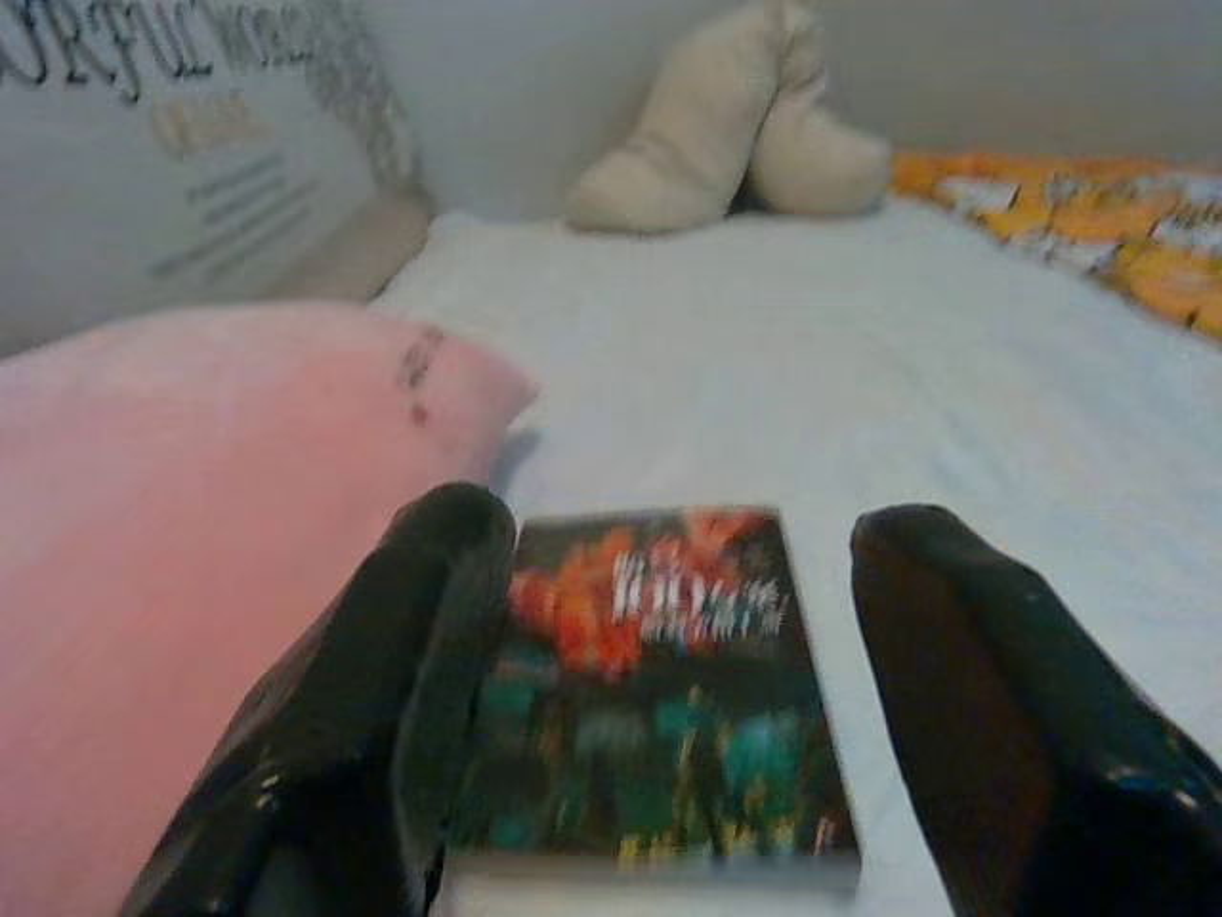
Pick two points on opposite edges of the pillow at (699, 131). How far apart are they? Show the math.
Real span ≈ 16.8 cm
Edges: (650, 97), (745, 164)
Apparent span = √((745 − 650)² + (164 − 97)²) = 116 px
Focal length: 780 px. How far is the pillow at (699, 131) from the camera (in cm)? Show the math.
Distance = focal length × real span ÷ apparent span = 780 × 16.8 ÷ 116 = 113.0 cm
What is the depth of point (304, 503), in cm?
26.8
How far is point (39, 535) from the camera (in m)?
0.224
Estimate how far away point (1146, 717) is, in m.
0.062
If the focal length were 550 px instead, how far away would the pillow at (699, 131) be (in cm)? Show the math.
Distance = focal length × real span ÷ apparent span = 550 × 16.8 ÷ 116 = 79.7 cm
